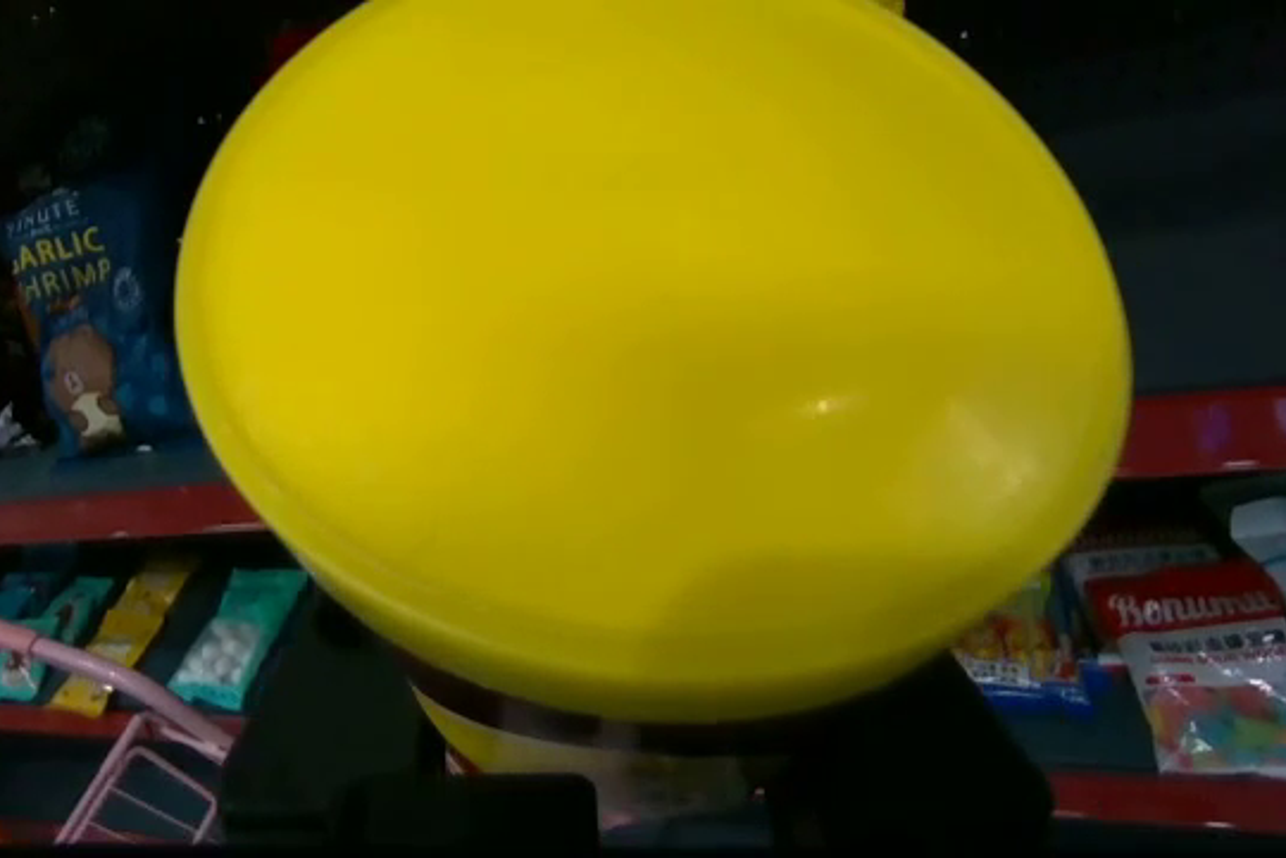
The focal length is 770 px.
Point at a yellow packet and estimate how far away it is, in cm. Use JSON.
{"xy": [158, 582], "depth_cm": 111.5}
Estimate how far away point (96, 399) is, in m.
0.636
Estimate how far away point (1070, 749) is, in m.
0.636
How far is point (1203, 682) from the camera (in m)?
0.611
